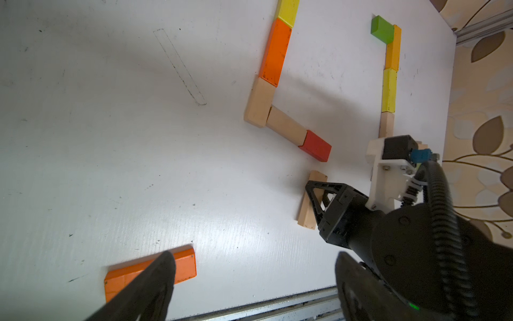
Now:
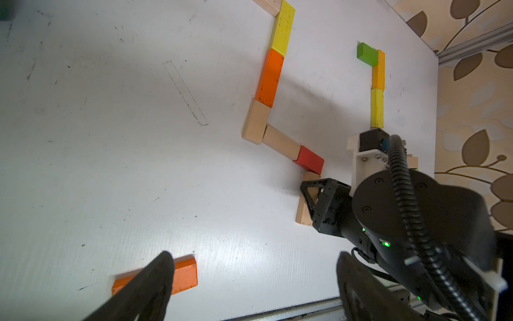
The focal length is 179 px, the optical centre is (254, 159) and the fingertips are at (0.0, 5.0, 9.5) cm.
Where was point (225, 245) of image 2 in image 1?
[225, 234]
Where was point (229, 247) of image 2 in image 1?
[230, 236]
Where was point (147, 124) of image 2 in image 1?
[137, 102]
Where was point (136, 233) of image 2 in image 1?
[129, 222]
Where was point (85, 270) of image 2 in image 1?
[74, 262]
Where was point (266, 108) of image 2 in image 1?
[271, 87]
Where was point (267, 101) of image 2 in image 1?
[271, 79]
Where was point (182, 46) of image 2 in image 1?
[175, 11]
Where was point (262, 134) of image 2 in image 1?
[266, 117]
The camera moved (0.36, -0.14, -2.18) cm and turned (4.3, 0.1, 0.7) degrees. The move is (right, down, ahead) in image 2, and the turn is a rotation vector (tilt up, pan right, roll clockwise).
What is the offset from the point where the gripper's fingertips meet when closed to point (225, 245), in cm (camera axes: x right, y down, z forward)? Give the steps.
Match in image 1: (225, 234)
Lens distortion: small
Without the rotation = (225, 234) rotated by (-4.3, -0.1, -0.7) degrees = (225, 251)
Shift in y = 251 - 245 = 6 px, too small to triangulate
Depth ≈ 26.0 cm
Right of the camera ≈ -4.3 cm
Down from the camera ≈ 11.7 cm
From the fingertips = (right, down, depth) - fingertips = (-4.3, 11.7, 26.0) - (0.0, 5.0, 9.5) = (-4.3, 6.7, 16.5) cm
Between the fingers? no
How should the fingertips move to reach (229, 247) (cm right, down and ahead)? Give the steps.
Match in image 1: (230, 236)
Lens distortion: small
Without the rotation = (230, 236) rotated by (-4.3, -0.1, -0.7) degrees = (230, 253)
Shift in y = 253 - 247 = 6 px, too small to triangulate
Depth ≈ 26.3 cm
Right of the camera ≈ -3.7 cm
Down from the camera ≈ 12.1 cm
From the fingertips = (right, down, depth) - fingertips = (-3.7, 12.1, 26.3) - (0.0, 5.0, 9.5) = (-3.7, 7.1, 16.8) cm
Between the fingers? no
